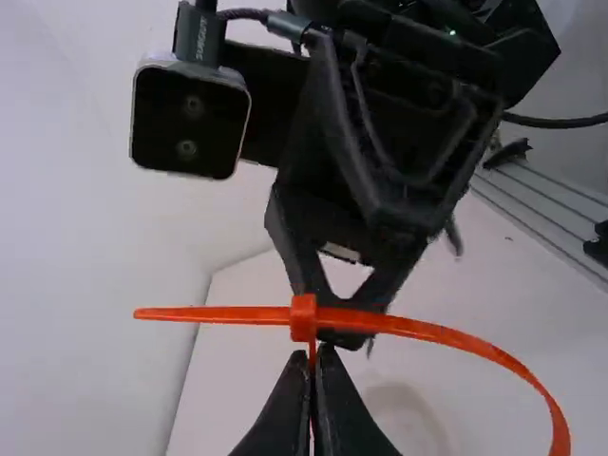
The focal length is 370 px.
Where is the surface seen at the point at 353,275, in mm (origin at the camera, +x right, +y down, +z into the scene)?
(84, 89, 750)

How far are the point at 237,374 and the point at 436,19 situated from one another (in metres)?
0.604

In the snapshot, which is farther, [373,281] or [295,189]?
[295,189]

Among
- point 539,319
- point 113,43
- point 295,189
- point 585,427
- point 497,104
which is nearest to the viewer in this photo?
point 497,104

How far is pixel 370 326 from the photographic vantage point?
0.092 meters

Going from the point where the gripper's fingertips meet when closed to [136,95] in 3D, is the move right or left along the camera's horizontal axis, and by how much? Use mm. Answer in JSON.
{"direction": "left", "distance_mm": 63}

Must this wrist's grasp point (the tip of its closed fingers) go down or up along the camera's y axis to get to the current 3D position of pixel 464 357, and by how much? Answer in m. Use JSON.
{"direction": "down", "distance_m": 0.134}

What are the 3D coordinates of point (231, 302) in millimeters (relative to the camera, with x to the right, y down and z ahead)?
(-186, 163, 854)

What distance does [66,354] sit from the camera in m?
0.494

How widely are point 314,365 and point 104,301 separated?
0.627 m

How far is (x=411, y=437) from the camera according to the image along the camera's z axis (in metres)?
0.429

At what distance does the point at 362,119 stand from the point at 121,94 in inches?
34.59

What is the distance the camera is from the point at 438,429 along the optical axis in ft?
1.394

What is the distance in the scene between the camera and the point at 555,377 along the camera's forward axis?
422mm

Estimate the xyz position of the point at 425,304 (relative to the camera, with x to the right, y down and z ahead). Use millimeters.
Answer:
(184, 119, 605)

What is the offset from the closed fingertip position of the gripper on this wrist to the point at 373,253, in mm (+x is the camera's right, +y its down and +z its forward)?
(23, -26, 47)

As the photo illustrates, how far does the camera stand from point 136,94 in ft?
0.431

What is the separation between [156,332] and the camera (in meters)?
0.692

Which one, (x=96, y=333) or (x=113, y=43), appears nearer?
(x=96, y=333)

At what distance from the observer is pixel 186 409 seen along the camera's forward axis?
621 mm

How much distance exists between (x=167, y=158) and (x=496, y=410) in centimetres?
44.7

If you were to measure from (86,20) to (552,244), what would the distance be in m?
0.964

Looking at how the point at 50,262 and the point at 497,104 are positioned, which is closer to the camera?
the point at 497,104

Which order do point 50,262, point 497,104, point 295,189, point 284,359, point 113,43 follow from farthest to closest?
1. point 113,43
2. point 284,359
3. point 50,262
4. point 295,189
5. point 497,104

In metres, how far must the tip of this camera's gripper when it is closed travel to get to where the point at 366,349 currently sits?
0.503

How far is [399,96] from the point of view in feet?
0.401

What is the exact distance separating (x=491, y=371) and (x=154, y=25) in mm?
871
